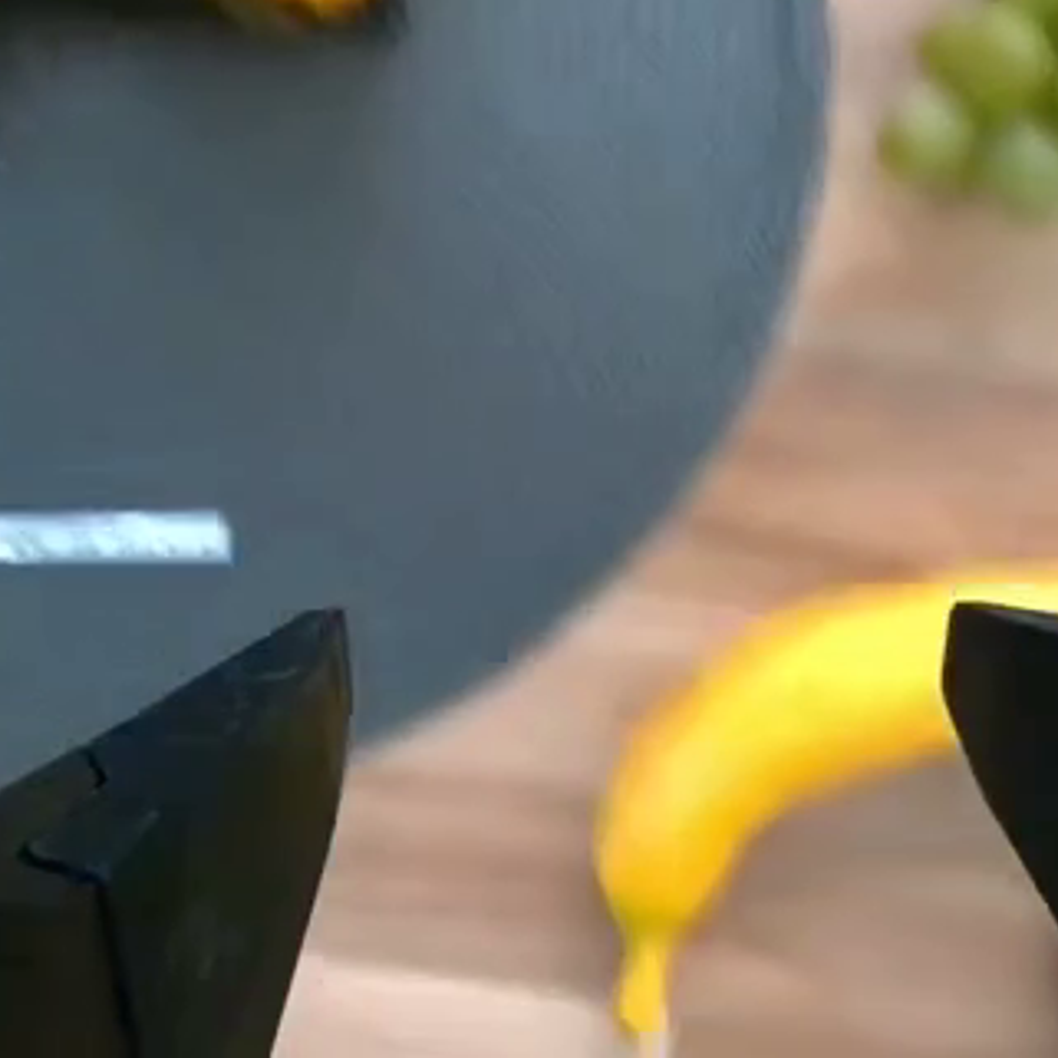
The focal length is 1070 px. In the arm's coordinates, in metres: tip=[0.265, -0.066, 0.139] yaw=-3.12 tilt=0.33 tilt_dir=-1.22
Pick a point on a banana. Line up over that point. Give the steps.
Banana: pixel (809, 713)
Going straight down, the gripper lands at: (668, 516)
Gap right in the picture: about 0.030 m
Gap up in the picture: about -0.039 m
Picture right, in the arm's axes = (cos(yaw), sin(yaw)) = (cos(-3.12), sin(-3.12)) = (-1.000, -0.022)
Picture up, in the arm's axes = (-sin(yaw), cos(yaw)) = (0.022, -1.000)
Move = gap right * picture right + gap up * picture up = 0.030 * (-1.000, -0.022) + (-0.039) * (0.022, -1.000) = (-0.031, 0.038) m
Target = tip + move = (0.265, -0.066) + (-0.031, 0.038) = (0.234, -0.028) m
Length of the move = sqrt((-0.031)^2 + 0.038^2) = 0.049 m
Lined up before the move (within 0.02 m)? 0.049 >= 0.02, so no
